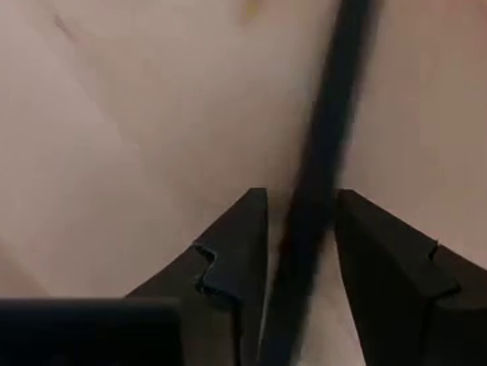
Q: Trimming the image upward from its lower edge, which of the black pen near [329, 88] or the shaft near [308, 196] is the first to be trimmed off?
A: the shaft
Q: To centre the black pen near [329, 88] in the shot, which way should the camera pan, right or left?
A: right
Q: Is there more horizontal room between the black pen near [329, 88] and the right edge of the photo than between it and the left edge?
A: no
